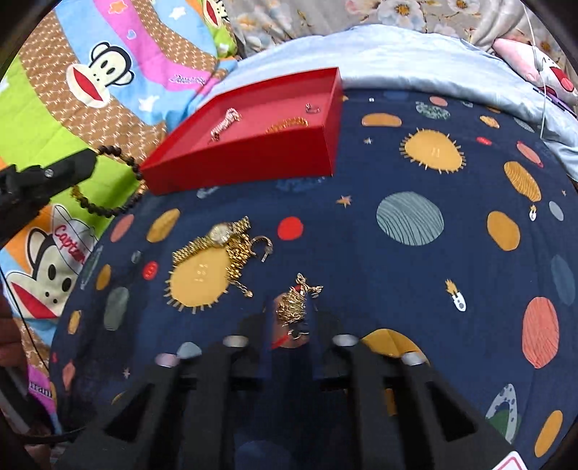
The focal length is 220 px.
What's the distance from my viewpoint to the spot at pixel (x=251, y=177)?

About 20 cm.

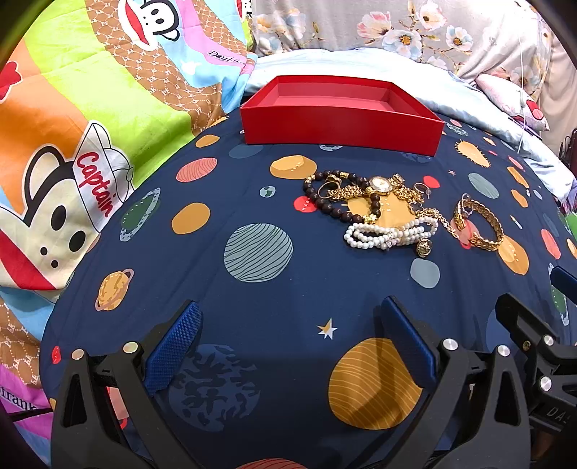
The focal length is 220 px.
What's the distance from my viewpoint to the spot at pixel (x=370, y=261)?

About 14 cm.

